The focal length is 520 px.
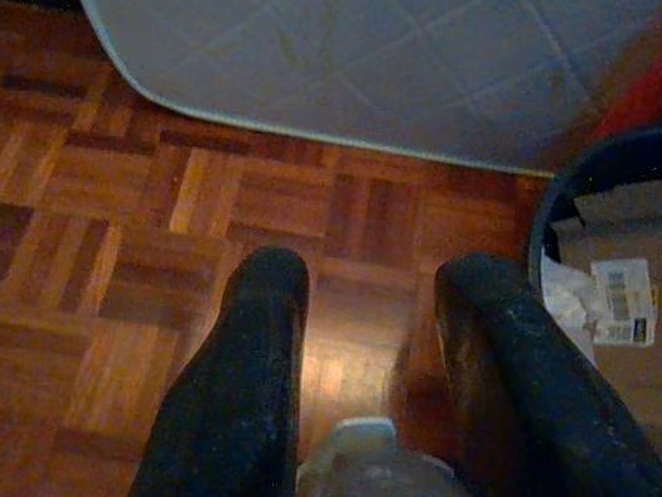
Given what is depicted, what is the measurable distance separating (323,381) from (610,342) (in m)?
0.295

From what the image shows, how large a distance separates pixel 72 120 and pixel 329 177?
1.155 feet

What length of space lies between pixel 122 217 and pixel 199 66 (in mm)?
207

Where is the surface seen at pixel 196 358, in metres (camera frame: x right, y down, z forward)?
(-0.019, 0.016, 0.072)

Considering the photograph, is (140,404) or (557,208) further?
(140,404)

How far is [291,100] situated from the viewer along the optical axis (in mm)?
623

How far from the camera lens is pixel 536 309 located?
7.4cm

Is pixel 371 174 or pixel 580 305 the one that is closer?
pixel 580 305

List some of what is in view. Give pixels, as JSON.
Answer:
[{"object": "clear bottle", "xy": [370, 495]}]

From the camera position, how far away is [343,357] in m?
0.588

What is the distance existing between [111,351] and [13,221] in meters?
0.213

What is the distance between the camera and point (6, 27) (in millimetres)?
732

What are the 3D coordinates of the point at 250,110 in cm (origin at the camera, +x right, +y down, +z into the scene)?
(-10.3, -17.7, 65.3)

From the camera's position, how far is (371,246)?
0.635 metres

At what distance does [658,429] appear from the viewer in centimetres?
38.6

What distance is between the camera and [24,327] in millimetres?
580

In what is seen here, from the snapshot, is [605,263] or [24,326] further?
[24,326]

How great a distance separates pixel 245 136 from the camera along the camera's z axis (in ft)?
2.240
